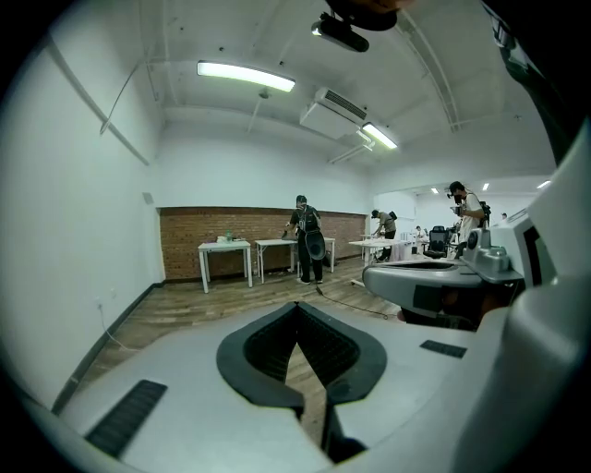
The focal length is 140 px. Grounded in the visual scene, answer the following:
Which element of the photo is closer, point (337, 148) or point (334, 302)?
point (334, 302)

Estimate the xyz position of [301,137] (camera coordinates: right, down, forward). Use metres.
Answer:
(0.192, -2.319, 2.889)

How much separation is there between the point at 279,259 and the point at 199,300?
1.80m

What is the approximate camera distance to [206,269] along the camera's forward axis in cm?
234.0

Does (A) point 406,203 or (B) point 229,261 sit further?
(A) point 406,203

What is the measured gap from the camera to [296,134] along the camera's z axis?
278.1 centimetres

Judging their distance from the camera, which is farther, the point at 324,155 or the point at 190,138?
the point at 324,155

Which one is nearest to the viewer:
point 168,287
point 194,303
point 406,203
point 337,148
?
point 194,303

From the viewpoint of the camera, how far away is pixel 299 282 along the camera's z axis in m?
2.49

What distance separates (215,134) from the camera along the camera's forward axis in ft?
7.17

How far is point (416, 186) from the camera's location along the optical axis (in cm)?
299.1

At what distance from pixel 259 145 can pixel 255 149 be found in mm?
143

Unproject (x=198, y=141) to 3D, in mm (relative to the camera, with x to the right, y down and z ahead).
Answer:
(-1806, -1782, 2050)

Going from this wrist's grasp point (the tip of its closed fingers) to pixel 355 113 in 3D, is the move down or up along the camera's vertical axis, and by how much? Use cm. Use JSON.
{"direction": "up", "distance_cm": 199.7}

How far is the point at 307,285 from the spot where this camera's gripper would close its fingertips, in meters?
2.42

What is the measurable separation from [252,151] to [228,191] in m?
0.98

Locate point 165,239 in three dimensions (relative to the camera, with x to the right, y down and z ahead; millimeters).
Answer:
(-2322, 77, 2022)

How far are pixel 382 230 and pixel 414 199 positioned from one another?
3982mm

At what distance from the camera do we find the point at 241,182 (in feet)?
8.25

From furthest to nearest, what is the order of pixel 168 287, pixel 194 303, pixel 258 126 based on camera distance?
1. pixel 258 126
2. pixel 168 287
3. pixel 194 303

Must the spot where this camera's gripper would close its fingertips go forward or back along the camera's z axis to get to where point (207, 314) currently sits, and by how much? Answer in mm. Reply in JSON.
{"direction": "forward", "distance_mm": 1281}

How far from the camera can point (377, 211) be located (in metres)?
3.66

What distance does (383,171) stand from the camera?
12.454 ft

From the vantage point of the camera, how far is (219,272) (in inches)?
98.54

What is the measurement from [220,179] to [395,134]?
4.33 metres

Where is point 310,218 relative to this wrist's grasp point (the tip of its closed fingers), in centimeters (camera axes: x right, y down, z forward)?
(26.4, -32.1, 205.4)

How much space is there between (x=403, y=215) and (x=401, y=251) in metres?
4.27
